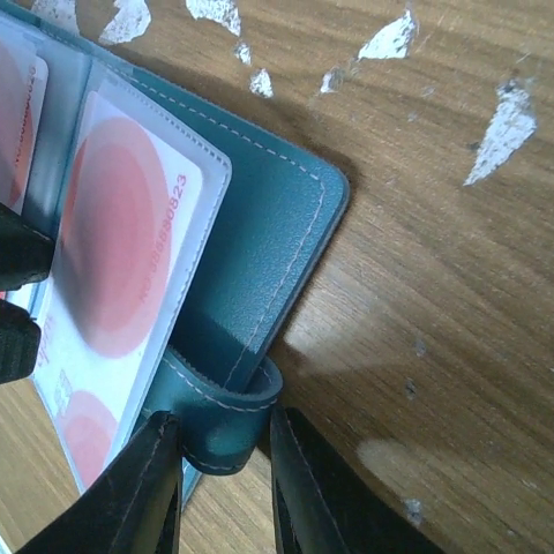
Query: Is the sleeved card at pixel column 126, row 242 to your left, gripper-wise? True or false?
Result: true
Query: Per the end effector's camera, does it need to go up or down to point at the sleeved card at pixel column 126, row 242?
Result: Needs to go up.
Query: Relative to the gripper, how far over to the left or right is the cover at pixel column 269, row 231?
Result: Estimate: 0.8 cm to the right.
Query: depth from camera for the cover at pixel column 269, row 231
Result: Roughly 8.7 cm.
Query: How much up or down, in end-effector terms, separates the jaws' aim from the cover at pixel column 269, row 231?
Result: Target offset 4.2 cm up.
Query: Give the along-axis distance from the fingertip plane to the sleeved card at pixel column 126, row 242.
Result: Still 1.8 cm.
